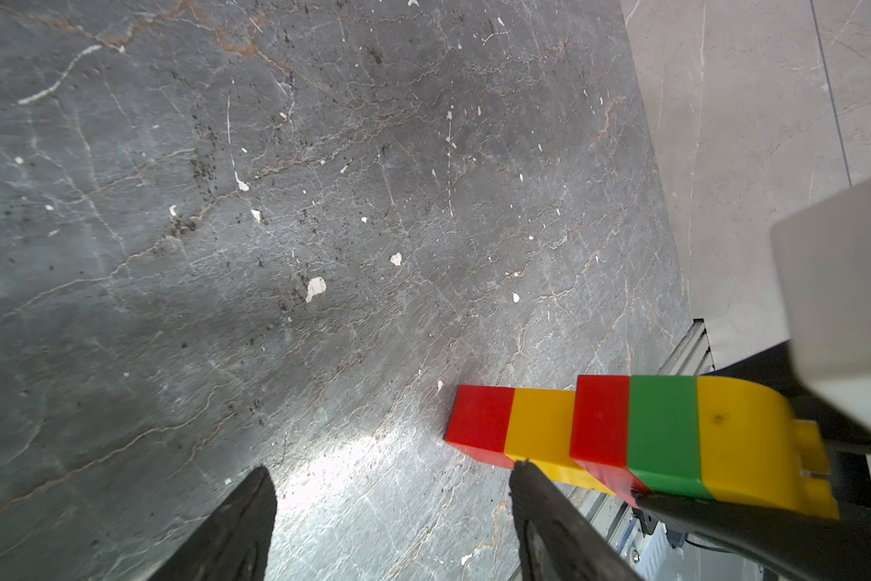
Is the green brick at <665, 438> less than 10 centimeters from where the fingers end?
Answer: Yes.
